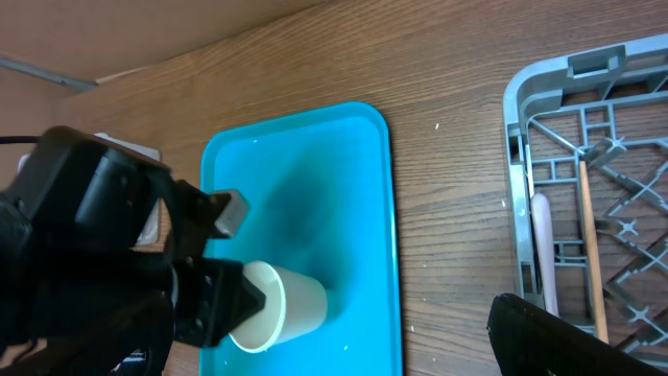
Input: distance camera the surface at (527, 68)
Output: 23 cm from the camera.
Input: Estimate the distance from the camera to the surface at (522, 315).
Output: I'd say 8 cm.
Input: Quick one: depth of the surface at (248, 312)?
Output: 29 cm or so.
